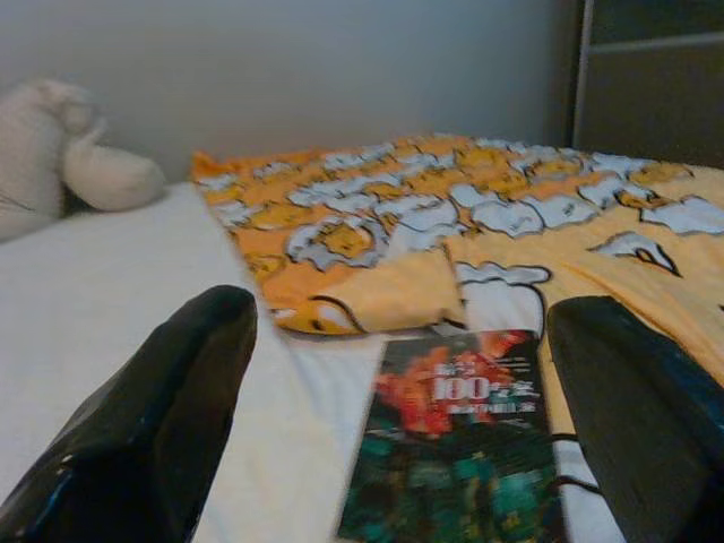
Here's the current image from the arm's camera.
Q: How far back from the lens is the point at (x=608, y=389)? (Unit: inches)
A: 3.1 in
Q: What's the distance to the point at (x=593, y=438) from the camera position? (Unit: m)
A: 0.087 m
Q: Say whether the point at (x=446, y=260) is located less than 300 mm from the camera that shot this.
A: no
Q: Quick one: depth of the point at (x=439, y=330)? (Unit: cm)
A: 46.6 cm
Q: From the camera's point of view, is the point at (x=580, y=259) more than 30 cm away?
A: yes
